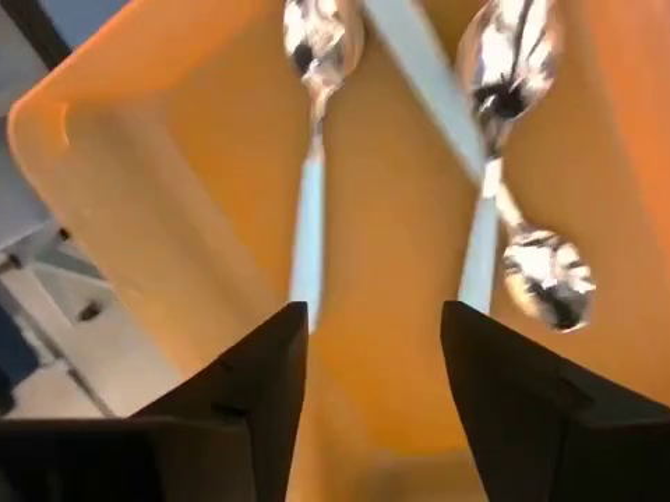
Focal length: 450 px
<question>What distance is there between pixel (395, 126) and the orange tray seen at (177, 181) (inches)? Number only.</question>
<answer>4.1</answer>
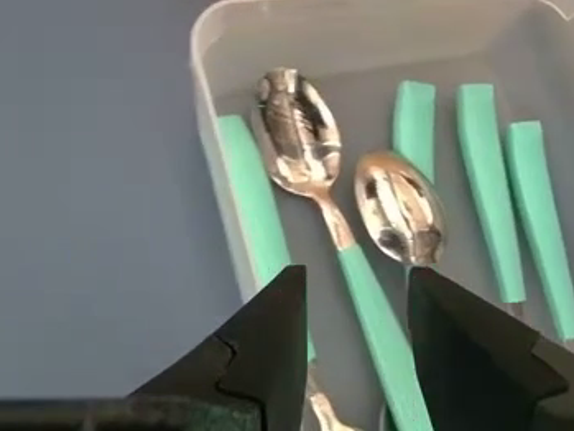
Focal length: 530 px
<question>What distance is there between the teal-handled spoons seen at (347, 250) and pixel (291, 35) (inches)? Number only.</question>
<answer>3.6</answer>
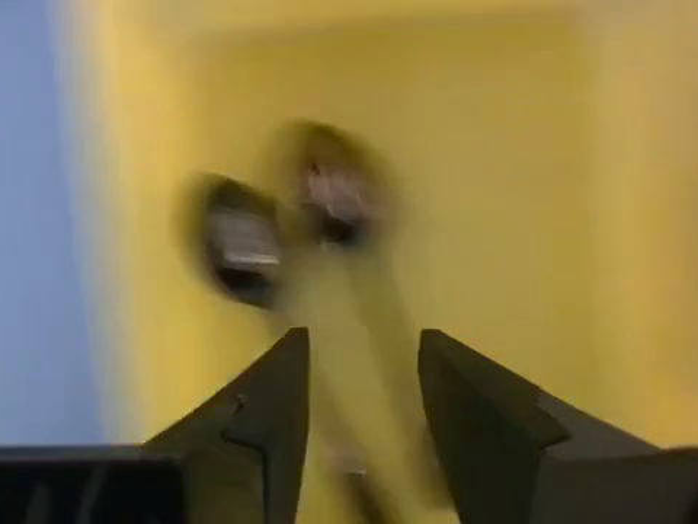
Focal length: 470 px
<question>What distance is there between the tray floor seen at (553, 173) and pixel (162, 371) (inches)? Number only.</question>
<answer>6.7</answer>
